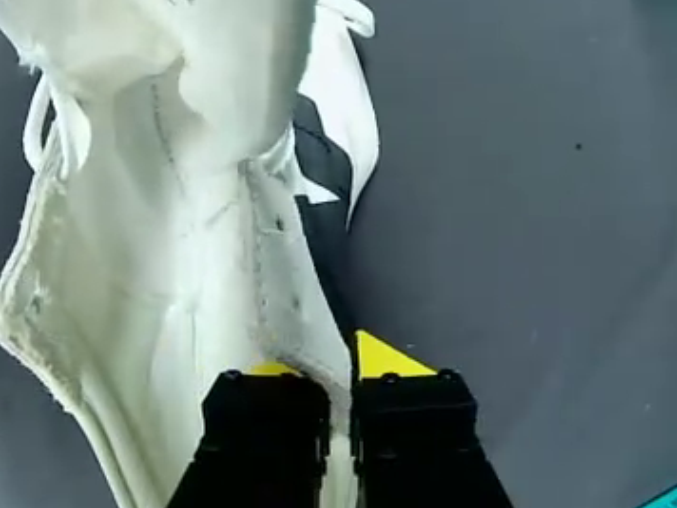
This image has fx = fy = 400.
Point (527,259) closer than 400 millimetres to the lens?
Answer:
yes
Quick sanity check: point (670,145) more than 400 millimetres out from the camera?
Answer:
no
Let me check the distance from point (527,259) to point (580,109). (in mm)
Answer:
Estimated: 85 millimetres.
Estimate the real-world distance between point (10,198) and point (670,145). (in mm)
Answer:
They're about 391 millimetres apart.
